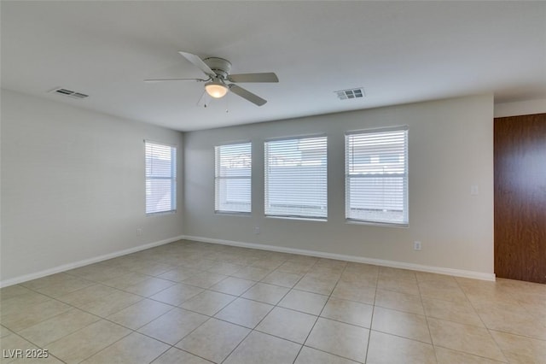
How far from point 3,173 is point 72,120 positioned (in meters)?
1.15

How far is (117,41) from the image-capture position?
208cm

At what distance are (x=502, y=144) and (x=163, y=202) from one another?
6.23m

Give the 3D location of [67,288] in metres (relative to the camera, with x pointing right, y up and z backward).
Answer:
(-2.65, -1.37, -3.10)

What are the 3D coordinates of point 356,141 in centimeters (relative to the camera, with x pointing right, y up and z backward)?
(142, 69, -410)

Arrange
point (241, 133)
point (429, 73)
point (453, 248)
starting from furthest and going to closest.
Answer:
1. point (241, 133)
2. point (453, 248)
3. point (429, 73)

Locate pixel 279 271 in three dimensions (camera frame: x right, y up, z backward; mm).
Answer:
(98, -1367, -3678)

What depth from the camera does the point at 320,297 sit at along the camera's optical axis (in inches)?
111

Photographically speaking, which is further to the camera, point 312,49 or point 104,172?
point 104,172

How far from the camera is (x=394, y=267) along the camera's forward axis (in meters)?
3.80

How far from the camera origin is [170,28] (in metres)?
1.89

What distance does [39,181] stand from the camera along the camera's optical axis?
11.4ft

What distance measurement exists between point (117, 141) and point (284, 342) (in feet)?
14.4

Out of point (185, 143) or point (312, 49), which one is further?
point (185, 143)

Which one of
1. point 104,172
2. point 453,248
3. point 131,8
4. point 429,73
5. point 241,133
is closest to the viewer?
point 131,8

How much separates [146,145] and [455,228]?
5.68 metres

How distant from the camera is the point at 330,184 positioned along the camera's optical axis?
427cm

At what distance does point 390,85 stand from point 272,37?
1.76 metres

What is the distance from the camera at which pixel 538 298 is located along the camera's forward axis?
2.82 m

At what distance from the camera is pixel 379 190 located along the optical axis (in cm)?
394

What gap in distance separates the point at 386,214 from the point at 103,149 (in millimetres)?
4980

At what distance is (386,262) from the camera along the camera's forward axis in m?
3.86
